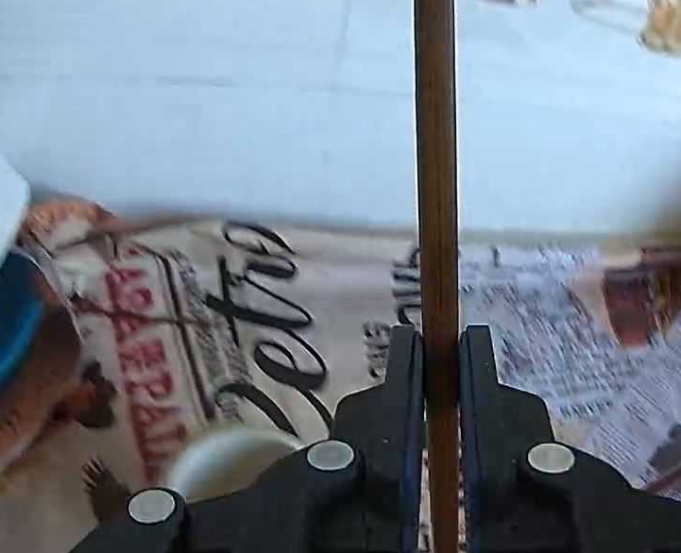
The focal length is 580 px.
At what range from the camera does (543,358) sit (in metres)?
0.452

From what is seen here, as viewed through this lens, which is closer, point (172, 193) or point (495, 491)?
point (495, 491)

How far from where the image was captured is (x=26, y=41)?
13.11 inches

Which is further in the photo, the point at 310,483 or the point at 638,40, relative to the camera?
the point at 638,40

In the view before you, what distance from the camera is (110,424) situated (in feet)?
1.240

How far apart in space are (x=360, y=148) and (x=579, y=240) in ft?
0.717

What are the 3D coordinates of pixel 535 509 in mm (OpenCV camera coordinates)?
(26, 34, 75)

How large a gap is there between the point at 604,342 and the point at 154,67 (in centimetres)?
42.2

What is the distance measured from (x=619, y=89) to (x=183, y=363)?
1.273 feet

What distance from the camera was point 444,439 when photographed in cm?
12.0

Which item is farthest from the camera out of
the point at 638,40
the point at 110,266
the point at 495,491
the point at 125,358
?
the point at 110,266

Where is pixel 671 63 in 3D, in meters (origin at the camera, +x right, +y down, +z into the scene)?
(0.251, -0.160, 0.370)

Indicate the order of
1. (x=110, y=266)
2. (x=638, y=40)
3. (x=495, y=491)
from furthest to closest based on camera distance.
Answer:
(x=110, y=266) > (x=638, y=40) > (x=495, y=491)

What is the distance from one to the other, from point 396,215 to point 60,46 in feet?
0.950

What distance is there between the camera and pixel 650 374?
44.7 cm

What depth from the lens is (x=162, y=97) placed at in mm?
376

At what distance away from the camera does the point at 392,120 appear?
402 millimetres

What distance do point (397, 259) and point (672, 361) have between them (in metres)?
0.266

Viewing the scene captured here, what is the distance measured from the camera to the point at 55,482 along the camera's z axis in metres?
0.341

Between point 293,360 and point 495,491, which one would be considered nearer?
point 495,491

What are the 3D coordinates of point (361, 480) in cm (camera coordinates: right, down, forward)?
(0.2, 3.0, 8.2)

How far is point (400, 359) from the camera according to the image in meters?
0.110

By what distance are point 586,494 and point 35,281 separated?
382mm
